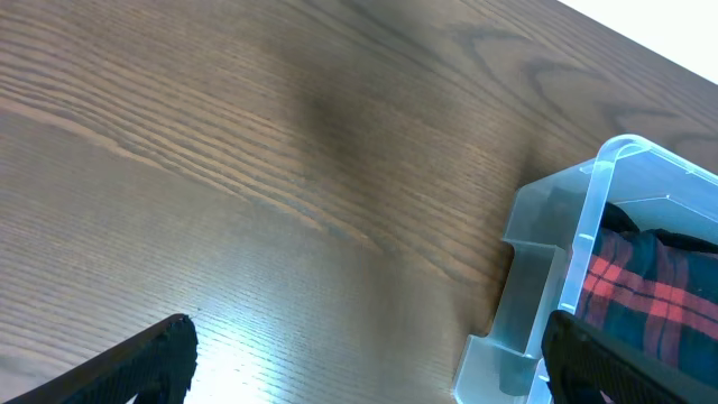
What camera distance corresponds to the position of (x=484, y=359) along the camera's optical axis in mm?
346

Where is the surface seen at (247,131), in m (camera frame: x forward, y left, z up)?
(0.349, 0.109, 0.068)

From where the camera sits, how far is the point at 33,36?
1.050ft

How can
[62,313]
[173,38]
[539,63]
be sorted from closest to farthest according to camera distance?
[62,313]
[173,38]
[539,63]

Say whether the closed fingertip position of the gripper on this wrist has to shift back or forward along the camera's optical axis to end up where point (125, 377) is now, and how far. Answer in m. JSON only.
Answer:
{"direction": "back", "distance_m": 0.023}

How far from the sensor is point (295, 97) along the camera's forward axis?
1.183 feet

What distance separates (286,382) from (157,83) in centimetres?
30.3

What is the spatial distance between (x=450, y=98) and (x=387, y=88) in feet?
0.23

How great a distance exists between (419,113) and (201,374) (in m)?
0.33

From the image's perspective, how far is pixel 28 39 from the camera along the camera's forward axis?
31.9cm

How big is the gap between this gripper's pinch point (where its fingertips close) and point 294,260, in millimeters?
260

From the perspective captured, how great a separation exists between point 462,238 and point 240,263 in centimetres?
22.3

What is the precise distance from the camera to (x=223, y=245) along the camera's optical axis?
0.34 m

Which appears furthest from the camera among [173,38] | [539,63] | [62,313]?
[539,63]

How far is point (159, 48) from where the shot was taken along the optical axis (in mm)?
340

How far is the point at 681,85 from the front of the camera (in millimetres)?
453

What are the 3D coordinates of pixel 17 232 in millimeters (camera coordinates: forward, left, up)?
(306, 291, -25)

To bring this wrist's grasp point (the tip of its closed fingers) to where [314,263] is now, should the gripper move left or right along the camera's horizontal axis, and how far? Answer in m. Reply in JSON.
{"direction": "left", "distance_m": 0.043}

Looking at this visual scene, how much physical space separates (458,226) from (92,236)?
34.4cm

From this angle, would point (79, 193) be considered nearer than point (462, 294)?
Yes

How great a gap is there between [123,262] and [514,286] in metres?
0.37

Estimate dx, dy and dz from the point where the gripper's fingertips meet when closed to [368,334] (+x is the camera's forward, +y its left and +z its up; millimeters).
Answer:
(260, -8, -95)

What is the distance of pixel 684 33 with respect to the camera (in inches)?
16.47

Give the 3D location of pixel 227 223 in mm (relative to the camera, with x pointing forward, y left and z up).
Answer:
(338, 124, -19)

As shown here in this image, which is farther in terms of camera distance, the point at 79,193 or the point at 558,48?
the point at 558,48

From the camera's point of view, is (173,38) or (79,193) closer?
(79,193)

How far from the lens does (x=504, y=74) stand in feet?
1.33
